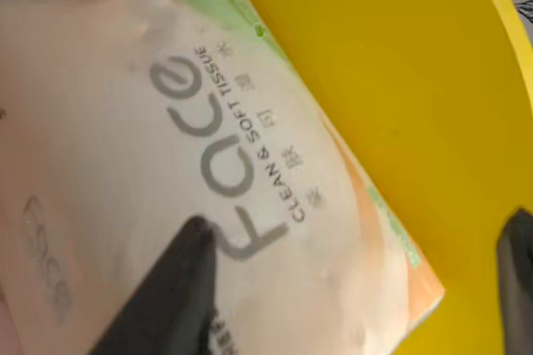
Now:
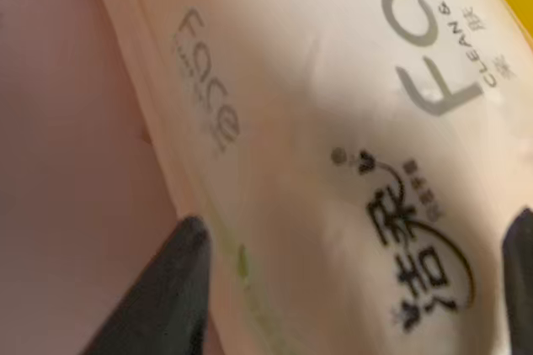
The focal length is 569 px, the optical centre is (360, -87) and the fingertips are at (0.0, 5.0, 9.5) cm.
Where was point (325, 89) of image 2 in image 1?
[138, 259]
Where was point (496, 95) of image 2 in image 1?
[302, 228]
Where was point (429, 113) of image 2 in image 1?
[234, 260]
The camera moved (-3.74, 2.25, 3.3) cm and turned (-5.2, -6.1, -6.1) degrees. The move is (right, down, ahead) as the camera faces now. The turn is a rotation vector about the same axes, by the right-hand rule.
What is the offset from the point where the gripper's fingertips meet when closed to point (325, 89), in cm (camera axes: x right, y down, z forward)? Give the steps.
Same point in image 1: (138, 259)
Lens distortion: small
With the camera's turn undone = (138, 259) rotated by (5.2, 6.1, 6.1) degrees = (184, 161)
Shift in x = 184 - 325 = -141 px
Pixels from centre = 184 - 360 = -176 px
Depth = (focal length * move right - pixels from centre * move ahead) / shift = (569 * (-3.74) - (-176) * 3.3) / (-141) = (-2128.06 - (-580.8)) / (-141) = -1547.26 / (-141) = 11.0 cm
Right of the camera ≈ -0.7 cm
Down from the camera ≈ 3.2 cm
From the fingertips = (right, down, depth) - fingertips = (-0.7, 3.2, 11.0) - (0.0, 5.0, 9.5) = (-0.7, -1.8, 1.5) cm
Is that point where the fingertips would close? no
